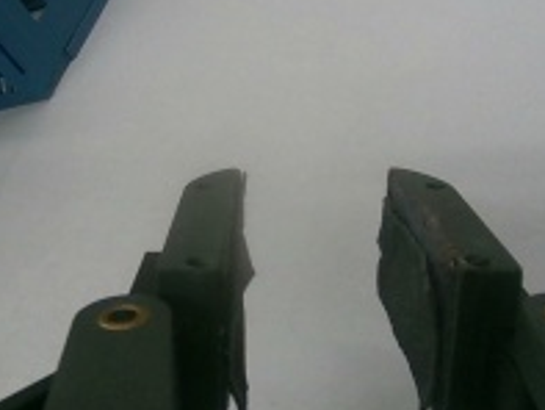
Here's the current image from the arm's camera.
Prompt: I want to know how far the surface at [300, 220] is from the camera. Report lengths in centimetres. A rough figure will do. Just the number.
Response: 17

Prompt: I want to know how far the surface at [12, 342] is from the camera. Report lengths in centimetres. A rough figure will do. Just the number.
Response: 18

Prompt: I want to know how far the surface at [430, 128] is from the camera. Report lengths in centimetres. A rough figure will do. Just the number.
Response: 17

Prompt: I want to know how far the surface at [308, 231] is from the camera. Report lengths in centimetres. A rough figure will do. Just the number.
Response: 16

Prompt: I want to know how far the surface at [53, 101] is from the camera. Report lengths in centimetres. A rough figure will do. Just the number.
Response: 26

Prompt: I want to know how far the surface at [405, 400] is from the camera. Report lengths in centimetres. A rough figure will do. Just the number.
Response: 13

